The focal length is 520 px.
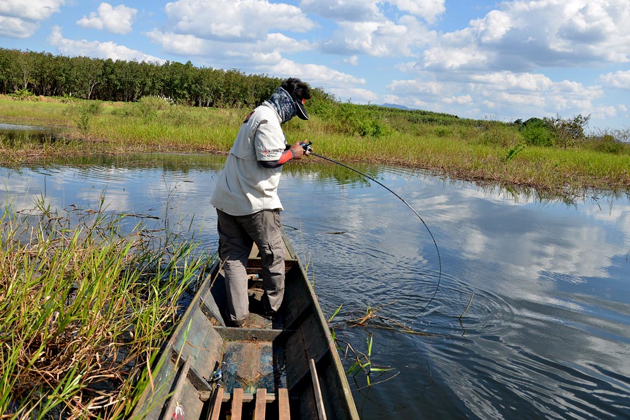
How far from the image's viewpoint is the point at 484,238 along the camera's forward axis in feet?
27.5

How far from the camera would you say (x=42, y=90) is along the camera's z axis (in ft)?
137

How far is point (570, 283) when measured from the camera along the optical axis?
6336 millimetres

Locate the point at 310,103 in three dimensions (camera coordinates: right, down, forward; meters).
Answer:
(-0.19, -4.80, 23.41)

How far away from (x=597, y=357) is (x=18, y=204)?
7.66 metres

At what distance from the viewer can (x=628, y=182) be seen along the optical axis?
50.2 ft

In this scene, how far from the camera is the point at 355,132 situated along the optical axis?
67.5ft

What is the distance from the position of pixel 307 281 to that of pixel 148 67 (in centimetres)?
4151

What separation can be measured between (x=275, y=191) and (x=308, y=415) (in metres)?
1.73

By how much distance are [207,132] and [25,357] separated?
15134mm

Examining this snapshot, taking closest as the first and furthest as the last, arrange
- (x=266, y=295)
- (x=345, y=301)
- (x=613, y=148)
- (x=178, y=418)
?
(x=178, y=418) → (x=266, y=295) → (x=345, y=301) → (x=613, y=148)

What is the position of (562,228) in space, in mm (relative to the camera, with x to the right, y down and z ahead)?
(4469, 331, 9344)

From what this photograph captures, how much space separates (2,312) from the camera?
2957 mm

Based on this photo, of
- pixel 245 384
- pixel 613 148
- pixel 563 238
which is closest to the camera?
pixel 245 384

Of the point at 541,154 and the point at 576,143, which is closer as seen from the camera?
the point at 541,154

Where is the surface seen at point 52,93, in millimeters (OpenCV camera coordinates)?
(-21623, -9627, 42594)

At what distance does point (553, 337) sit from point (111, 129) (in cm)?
1615

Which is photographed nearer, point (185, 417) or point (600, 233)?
point (185, 417)

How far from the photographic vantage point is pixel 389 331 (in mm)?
4707

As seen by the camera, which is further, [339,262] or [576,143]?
[576,143]

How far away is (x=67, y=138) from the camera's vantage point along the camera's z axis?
56.0 ft

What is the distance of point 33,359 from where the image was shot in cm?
247

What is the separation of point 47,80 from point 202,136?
2998 cm
